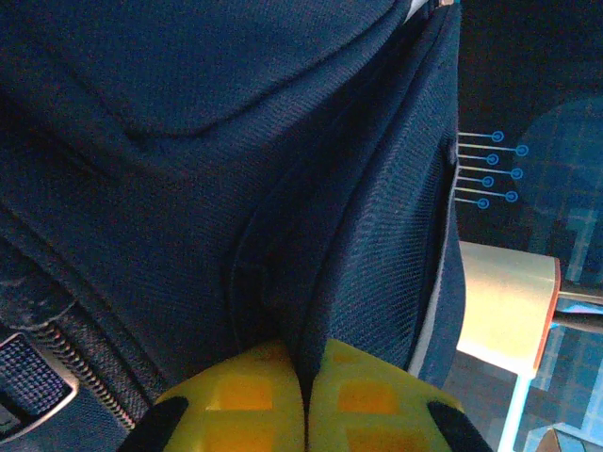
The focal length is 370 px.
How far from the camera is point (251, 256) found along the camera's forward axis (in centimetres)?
8.9

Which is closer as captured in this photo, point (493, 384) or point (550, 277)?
point (550, 277)

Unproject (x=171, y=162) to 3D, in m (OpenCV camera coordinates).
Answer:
(-0.025, -0.012, 0.069)

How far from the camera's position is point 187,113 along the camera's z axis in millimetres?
69

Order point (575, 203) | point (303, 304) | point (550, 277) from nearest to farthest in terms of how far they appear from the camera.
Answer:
1. point (303, 304)
2. point (550, 277)
3. point (575, 203)

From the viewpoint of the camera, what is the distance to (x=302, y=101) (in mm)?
84

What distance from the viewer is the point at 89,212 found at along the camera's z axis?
70 millimetres

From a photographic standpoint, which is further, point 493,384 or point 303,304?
point 493,384

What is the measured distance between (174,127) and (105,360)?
0.175 feet

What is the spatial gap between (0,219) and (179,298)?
36mm

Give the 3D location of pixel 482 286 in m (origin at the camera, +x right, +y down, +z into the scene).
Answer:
(0.228, 0.077, 0.459)

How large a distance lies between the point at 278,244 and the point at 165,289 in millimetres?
28

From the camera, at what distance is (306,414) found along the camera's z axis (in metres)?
0.062

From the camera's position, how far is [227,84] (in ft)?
0.237

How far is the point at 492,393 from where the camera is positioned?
61.5 cm

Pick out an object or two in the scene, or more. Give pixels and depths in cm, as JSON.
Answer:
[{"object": "navy fabric", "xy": [311, 330], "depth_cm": 7.2}]

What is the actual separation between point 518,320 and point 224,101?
47.6cm

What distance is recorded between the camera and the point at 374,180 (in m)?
0.081
